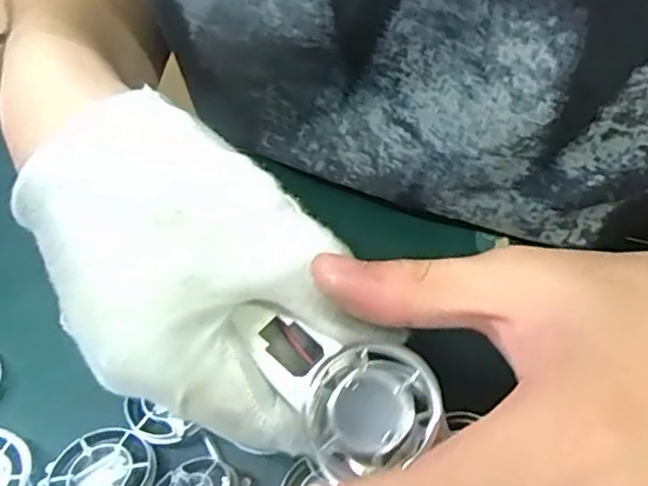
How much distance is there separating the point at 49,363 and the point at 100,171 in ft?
0.464

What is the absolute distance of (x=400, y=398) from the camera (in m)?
0.186

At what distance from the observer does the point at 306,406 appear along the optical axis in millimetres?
189

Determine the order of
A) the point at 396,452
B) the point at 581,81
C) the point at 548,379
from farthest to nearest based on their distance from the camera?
1. the point at 581,81
2. the point at 396,452
3. the point at 548,379

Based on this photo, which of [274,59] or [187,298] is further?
[274,59]

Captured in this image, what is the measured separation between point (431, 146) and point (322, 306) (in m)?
0.101

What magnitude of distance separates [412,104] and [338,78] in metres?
0.033

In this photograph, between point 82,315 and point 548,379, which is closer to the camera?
point 548,379

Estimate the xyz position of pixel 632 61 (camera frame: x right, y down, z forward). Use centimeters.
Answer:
(9.7, -5.7, 19.8)

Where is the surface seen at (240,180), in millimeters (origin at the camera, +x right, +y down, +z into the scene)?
(-24, -19, 198)

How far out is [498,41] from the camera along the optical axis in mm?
217

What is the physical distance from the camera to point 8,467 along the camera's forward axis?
0.898 feet

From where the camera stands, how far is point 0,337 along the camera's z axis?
0.320 metres

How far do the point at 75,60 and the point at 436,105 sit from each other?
0.127 metres

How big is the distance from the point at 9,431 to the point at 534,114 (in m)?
0.242

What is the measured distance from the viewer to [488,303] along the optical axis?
176 millimetres

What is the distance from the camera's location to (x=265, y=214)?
19.5 centimetres

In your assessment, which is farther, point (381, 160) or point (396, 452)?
point (381, 160)

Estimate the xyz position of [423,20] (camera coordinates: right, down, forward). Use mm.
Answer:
(35, -77, 225)

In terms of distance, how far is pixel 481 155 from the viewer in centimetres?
25.3

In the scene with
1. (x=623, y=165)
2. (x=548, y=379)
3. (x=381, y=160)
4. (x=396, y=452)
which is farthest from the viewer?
(x=381, y=160)

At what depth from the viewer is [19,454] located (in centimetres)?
27.6
